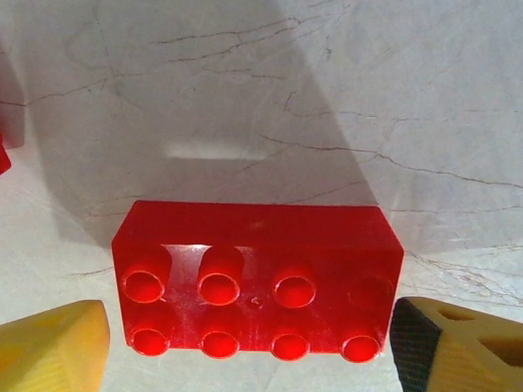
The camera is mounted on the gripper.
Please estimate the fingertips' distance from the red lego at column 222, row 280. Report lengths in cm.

1.5cm.

